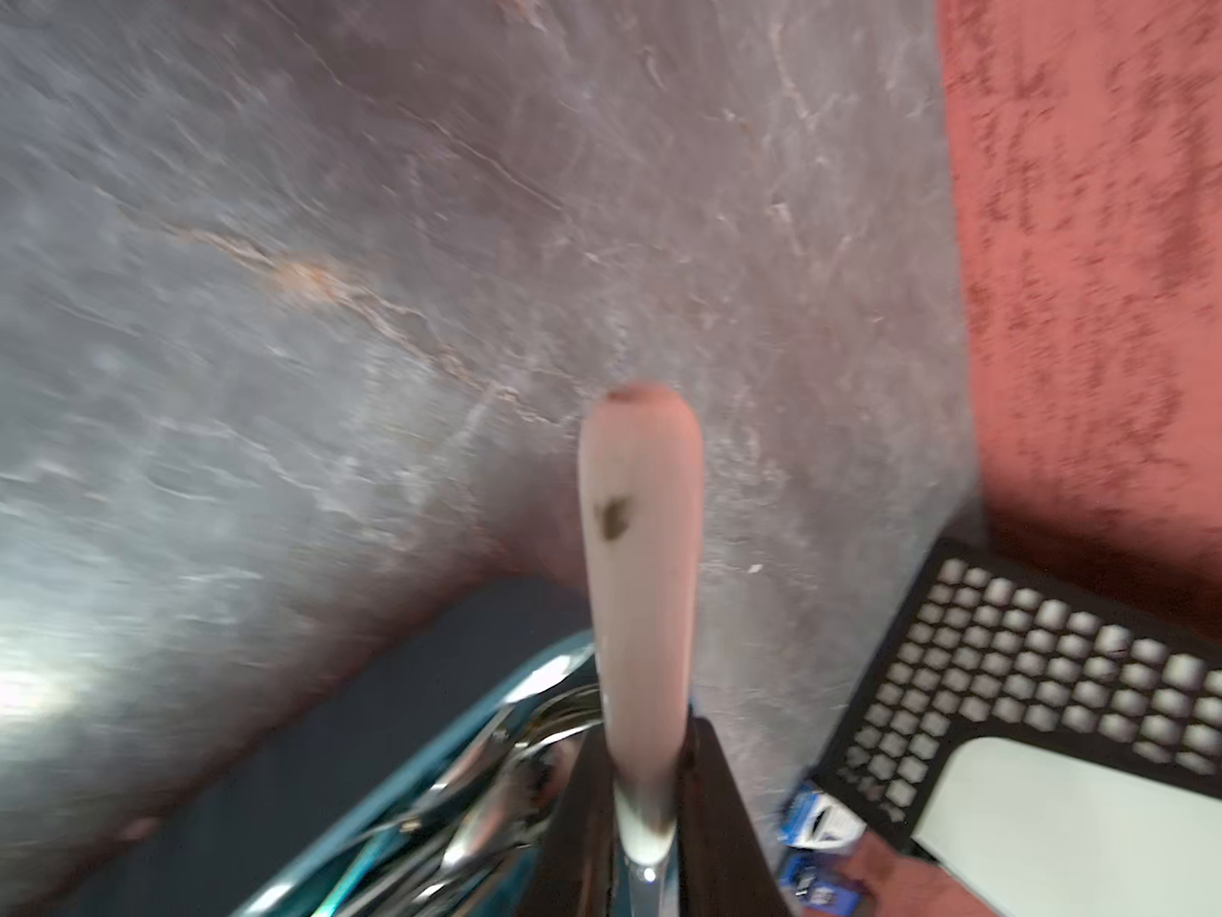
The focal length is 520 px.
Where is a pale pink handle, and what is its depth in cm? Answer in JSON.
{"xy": [651, 415], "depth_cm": 5.7}
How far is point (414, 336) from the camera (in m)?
0.167
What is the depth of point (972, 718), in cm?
43.8
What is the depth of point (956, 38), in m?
0.312
